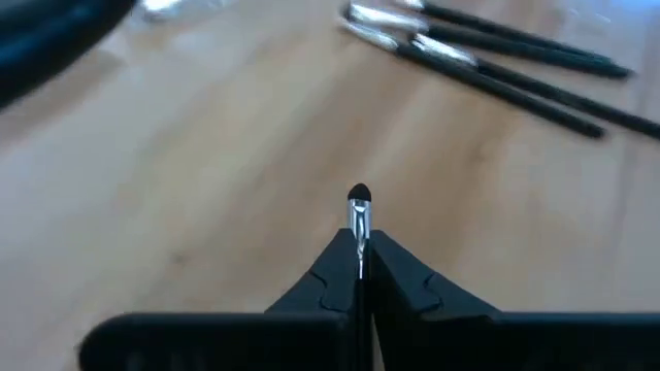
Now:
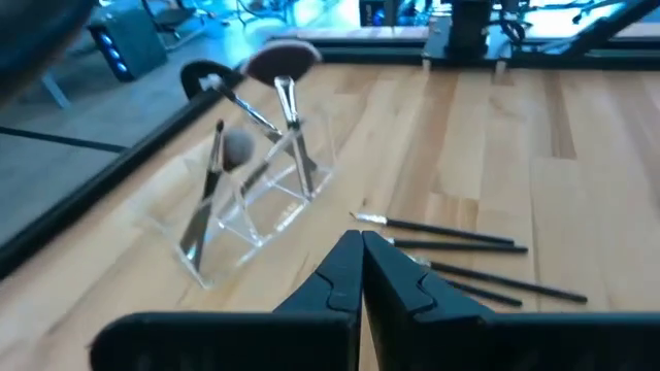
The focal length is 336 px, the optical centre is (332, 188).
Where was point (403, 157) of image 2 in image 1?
out of view
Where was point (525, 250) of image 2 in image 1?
[626, 76]
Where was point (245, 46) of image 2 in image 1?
out of view
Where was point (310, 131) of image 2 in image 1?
out of view
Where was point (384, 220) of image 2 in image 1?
[419, 2]
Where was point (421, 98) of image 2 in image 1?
out of view
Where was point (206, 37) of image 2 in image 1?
out of view
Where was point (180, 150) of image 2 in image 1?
out of view
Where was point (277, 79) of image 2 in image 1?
out of view
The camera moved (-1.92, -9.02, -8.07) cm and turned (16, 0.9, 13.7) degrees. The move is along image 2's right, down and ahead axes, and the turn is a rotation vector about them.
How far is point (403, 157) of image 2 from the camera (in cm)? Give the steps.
Same point in image 1: out of view, so can't triangulate
Depth ≈ 37.1 cm
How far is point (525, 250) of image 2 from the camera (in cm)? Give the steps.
Same point in image 1: (626, 76)
Lens distortion: small
With the camera's turn undone = (626, 76) rotated by (-16, -0.9, -13.7) degrees = (574, 115)
Disparity in y = 115 - 250 = -135 px
Pixels from centre = 115 - 188 = -73 px
Depth = (focal length × move down - pixels from centre × move ahead) / disparity = (336 × (-9.02) - (-73) × (-8.07)) / (-135) = (-3030.72 - 589.11) / (-135) = -3619.83 / (-135) = 26.8 cm
